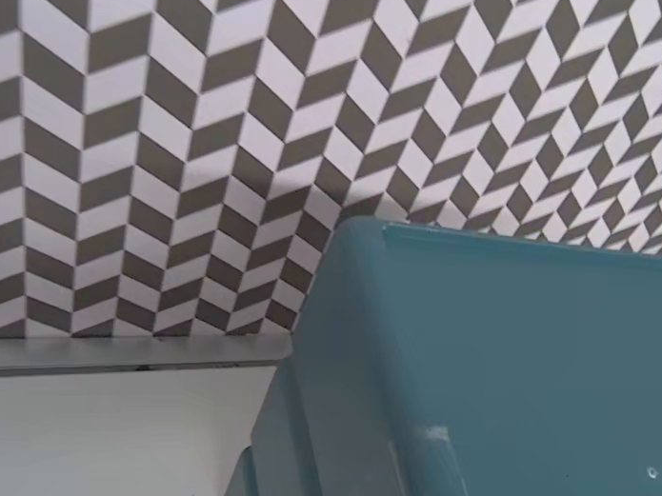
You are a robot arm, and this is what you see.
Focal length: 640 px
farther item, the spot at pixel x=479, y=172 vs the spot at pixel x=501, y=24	spot at pixel x=479, y=172
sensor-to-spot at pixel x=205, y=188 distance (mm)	394
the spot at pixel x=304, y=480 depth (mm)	265
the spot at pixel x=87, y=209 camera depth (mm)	381
